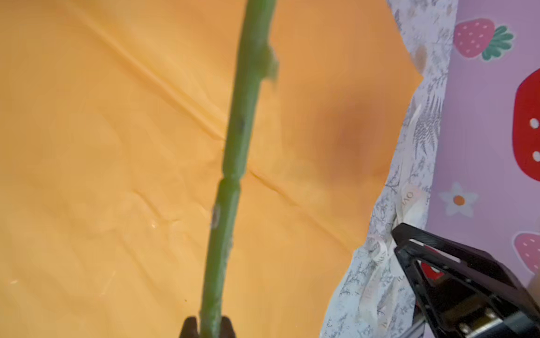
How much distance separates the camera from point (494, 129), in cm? About 63.6 cm
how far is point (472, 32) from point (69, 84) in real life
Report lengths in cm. About 68.6 cm
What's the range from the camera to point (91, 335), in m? About 0.217 m
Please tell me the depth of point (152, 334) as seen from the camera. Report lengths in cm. About 25.7 cm
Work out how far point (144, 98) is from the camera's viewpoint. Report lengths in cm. About 21.3 cm
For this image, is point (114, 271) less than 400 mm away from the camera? Yep
